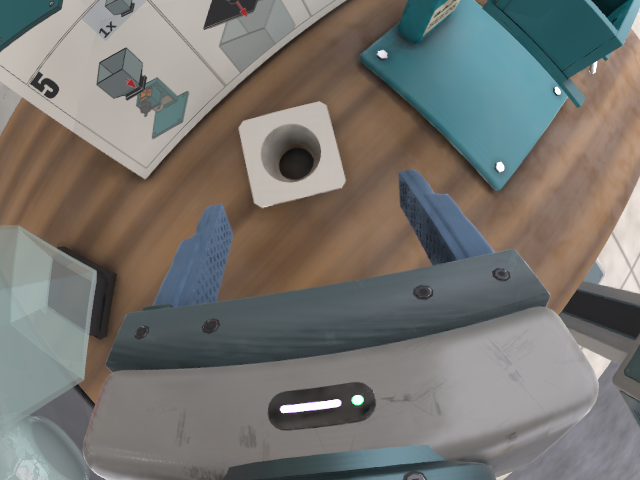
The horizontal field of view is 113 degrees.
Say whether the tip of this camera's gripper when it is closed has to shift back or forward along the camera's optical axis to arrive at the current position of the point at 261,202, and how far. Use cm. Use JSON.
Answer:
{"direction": "forward", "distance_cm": 5.5}

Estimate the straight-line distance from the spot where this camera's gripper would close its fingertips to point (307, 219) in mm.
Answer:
101

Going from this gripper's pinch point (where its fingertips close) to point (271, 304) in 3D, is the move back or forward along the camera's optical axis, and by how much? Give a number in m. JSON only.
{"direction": "back", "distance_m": 0.087}

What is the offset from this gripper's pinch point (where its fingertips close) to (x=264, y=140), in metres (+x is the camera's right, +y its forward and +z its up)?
(-0.035, 0.054, 0.051)

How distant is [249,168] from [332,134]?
62mm

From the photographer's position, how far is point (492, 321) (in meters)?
0.060

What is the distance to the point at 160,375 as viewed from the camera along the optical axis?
0.061 meters

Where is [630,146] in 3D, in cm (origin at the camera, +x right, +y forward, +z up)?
(37.2, 25.1, 11.2)

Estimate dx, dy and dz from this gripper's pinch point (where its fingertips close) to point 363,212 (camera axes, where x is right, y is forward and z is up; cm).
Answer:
(3.9, 10.0, 0.4)

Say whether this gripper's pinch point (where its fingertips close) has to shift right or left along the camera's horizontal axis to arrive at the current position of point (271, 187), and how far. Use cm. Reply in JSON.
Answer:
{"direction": "left", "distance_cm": 2.9}

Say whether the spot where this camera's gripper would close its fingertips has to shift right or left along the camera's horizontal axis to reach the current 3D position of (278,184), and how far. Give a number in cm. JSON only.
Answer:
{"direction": "left", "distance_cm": 2.4}

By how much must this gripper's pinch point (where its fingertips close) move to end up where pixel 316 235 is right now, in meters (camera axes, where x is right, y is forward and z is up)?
(0.001, 0.101, -0.015)

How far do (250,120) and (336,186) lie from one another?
0.078 metres

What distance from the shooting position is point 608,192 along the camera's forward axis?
10.02 inches

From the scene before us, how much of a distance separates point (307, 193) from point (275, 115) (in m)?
0.061

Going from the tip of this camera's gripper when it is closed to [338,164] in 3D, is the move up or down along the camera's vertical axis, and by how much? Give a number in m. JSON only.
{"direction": "up", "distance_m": 0.033}

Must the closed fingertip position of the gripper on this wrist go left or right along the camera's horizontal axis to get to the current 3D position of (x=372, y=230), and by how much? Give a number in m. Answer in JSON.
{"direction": "right", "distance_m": 0.047}

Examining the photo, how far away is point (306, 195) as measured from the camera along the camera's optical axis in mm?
217

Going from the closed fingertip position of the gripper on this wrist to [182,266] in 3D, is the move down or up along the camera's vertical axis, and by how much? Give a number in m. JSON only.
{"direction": "down", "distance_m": 0.029}

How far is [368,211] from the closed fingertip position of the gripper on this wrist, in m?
0.109
